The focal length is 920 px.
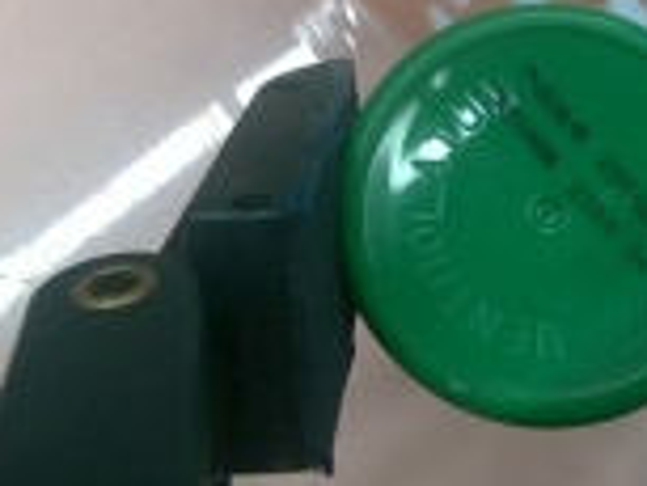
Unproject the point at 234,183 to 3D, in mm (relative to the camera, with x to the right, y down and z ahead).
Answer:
(-7, -5, 79)

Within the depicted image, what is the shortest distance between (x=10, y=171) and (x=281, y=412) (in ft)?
0.40

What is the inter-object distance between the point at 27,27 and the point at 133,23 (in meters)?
0.02

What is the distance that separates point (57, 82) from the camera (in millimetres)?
187

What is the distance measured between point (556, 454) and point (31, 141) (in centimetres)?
11.4

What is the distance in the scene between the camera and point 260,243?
7.4 cm

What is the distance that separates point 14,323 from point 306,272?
0.382ft

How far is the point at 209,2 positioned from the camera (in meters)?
0.19

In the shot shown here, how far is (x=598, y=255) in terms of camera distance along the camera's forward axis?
0.265 ft

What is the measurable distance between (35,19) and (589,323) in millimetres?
145

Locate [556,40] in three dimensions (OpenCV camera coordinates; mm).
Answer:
(22, -19, 82)

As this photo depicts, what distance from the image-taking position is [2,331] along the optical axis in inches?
7.06

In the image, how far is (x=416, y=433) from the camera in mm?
168

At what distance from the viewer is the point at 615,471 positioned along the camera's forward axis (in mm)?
163

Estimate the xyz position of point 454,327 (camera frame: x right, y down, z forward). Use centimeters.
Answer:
(1.2, 0.8, 8.2)

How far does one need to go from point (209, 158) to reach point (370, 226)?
0.329 feet

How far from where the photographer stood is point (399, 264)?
3.32 inches

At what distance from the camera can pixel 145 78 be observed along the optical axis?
185 millimetres
